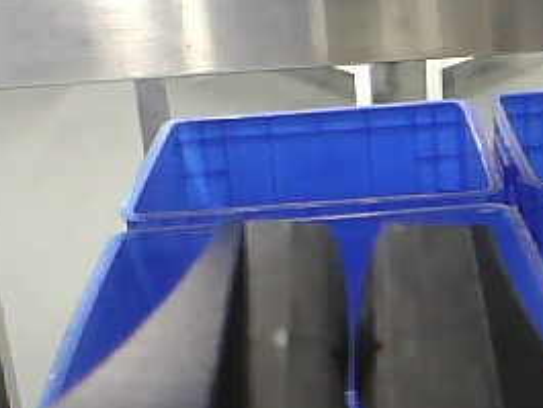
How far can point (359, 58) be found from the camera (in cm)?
60.8

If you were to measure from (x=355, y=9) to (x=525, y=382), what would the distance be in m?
0.520

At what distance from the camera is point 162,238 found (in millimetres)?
1090

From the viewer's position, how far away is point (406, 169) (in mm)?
1447

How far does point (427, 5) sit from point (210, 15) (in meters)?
0.130

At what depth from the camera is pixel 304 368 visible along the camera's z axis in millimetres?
97

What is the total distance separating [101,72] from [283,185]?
0.823 m

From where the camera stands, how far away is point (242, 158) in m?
1.404

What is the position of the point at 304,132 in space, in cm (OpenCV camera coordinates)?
(4.6, -9.9, 140.6)

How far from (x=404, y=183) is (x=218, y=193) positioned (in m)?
0.267

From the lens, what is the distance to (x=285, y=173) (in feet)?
4.660

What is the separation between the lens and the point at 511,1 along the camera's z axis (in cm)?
58.3

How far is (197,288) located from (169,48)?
51.3 centimetres

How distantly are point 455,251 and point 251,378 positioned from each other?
0.089ft

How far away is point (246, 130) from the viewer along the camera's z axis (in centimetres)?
137.5

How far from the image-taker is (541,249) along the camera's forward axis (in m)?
1.195

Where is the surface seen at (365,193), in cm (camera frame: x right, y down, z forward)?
(13.5, -1.4, 144.7)

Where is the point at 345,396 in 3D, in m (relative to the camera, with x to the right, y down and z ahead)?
(0.007, 0.018, 0.097)
